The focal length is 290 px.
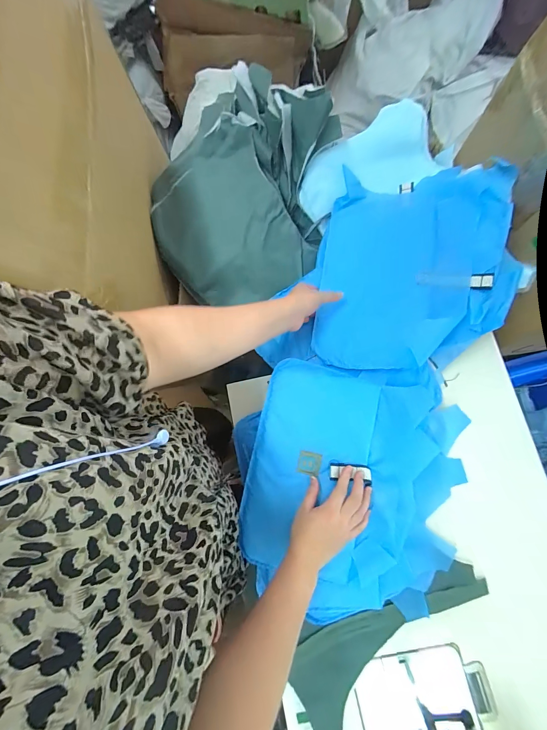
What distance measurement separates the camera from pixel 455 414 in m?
0.548

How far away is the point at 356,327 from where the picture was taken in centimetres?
53.5

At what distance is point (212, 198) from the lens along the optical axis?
542 mm

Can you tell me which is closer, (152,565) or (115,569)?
(115,569)

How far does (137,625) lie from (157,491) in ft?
0.276

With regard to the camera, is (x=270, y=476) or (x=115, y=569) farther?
(x=270, y=476)

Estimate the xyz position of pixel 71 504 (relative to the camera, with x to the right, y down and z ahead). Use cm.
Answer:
(-11.5, 7.9, 16.7)

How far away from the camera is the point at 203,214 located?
0.542 meters

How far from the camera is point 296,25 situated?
941 mm

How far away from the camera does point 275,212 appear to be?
0.583 m

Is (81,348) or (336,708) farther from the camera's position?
(336,708)

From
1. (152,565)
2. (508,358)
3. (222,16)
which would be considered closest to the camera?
(152,565)

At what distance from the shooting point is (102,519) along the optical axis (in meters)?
0.180

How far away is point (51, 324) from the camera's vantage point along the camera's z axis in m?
0.222

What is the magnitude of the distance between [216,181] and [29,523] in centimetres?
57.6

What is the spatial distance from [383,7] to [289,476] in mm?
1647

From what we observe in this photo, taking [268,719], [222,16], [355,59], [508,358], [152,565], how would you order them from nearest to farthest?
[152,565]
[268,719]
[508,358]
[222,16]
[355,59]

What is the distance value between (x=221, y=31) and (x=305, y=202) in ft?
2.875

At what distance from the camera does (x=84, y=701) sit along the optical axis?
148 millimetres

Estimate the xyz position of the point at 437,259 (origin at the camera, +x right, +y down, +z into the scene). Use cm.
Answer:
(28.8, -18.6, 51.7)

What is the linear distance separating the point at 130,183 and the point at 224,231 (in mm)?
478

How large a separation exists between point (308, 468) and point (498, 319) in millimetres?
404

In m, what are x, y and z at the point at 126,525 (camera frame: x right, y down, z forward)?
(-0.101, 0.110, 0.202)
